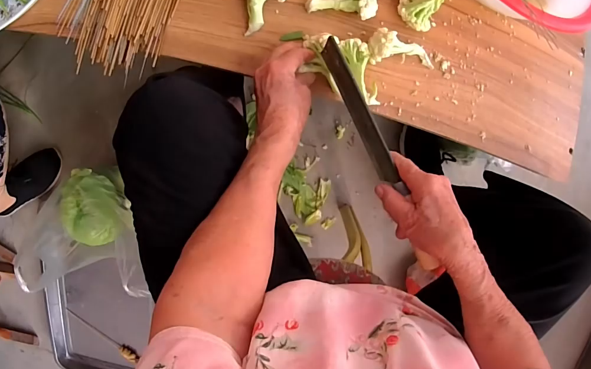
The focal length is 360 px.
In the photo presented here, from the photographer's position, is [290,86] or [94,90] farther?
[94,90]

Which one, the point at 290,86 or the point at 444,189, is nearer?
the point at 444,189

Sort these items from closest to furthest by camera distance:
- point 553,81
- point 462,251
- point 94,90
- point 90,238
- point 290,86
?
point 462,251 < point 290,86 < point 553,81 < point 90,238 < point 94,90

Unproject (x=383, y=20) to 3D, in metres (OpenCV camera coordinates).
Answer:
(0.121, -0.220, 0.446)

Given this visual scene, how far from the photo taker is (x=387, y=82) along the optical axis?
1.509ft

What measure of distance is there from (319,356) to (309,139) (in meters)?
0.560

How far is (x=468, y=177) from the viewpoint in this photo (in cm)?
80.8

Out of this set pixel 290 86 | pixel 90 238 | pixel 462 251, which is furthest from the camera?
pixel 90 238

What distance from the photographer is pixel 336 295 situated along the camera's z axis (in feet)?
1.070

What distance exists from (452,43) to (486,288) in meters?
0.339

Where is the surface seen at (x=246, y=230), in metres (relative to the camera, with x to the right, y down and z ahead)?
(-0.042, 0.041, 0.315)

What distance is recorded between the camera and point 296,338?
27.3cm

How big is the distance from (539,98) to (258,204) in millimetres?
477

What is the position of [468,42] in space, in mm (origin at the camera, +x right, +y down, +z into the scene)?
(255, -205, 460)

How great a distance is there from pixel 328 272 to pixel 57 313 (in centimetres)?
75.9

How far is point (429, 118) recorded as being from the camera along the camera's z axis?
47.0cm

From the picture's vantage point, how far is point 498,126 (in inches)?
18.75

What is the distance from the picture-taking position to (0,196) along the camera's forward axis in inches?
23.59

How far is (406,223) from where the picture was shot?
0.341 meters

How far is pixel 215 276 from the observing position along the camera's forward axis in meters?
0.290

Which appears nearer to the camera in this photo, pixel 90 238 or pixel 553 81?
pixel 553 81

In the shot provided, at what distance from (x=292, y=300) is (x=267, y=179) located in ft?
0.382

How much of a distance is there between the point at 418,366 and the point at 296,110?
0.269 meters
